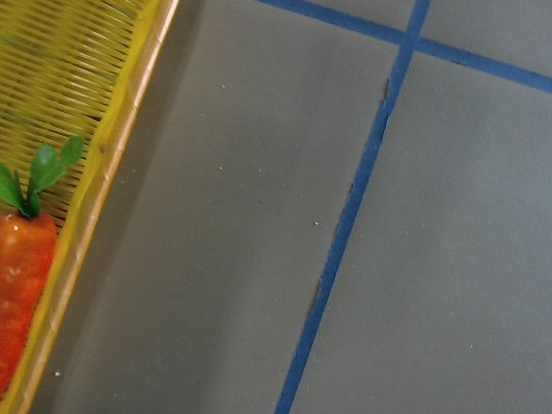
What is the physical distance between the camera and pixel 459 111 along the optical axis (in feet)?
1.083

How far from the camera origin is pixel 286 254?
33.4 centimetres

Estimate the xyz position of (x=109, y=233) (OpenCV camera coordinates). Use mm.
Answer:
(-117, 19, 335)

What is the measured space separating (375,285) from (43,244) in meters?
0.220

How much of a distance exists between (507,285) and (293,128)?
0.183m

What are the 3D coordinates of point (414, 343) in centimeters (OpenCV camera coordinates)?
(9.6, 9.5, 33.5)

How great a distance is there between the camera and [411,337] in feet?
1.098

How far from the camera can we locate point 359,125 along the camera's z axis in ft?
1.085

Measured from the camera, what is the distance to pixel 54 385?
338 millimetres

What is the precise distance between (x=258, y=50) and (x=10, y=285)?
0.222 metres

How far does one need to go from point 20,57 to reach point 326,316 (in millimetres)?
279

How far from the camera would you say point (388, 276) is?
33.4cm

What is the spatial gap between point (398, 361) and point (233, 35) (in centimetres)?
25.2

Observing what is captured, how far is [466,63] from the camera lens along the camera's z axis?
0.329 metres

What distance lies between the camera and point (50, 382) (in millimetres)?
338

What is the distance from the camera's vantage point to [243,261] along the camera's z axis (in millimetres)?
335

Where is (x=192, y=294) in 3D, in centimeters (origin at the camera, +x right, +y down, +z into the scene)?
(-5.9, 6.1, 33.6)

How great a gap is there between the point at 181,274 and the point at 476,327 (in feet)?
0.681
